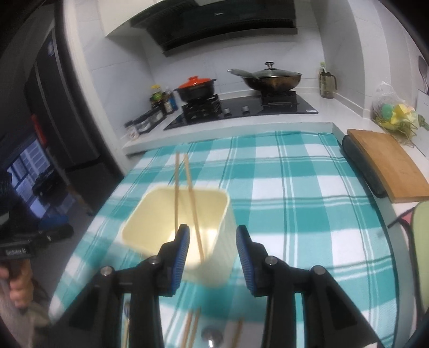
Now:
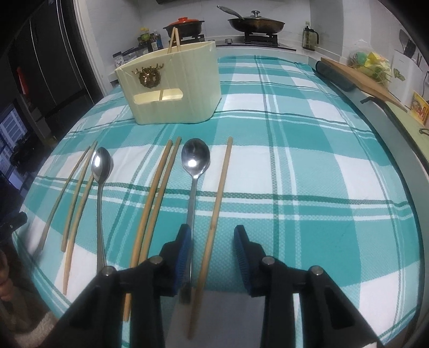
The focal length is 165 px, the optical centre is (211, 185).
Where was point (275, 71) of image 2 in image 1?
[300, 166]
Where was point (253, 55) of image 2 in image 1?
[273, 131]
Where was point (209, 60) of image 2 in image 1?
[223, 244]
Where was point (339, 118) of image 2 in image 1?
[360, 253]
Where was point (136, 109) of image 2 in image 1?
hidden
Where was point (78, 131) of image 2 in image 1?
[98, 238]
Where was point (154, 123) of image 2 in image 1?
hidden
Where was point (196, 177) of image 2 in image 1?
out of view
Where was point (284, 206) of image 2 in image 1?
out of view
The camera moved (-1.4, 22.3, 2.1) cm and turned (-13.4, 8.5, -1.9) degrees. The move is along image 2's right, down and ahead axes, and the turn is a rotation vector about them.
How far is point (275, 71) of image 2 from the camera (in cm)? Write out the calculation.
Same point in image 1: (300, 166)
Lens distortion: too large to triangulate
Depth by eye ≈ 41.4 cm
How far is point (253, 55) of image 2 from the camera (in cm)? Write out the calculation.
Same point in image 1: (273, 131)
Lens distortion: too large to triangulate
Depth by eye ≈ 52.4 cm
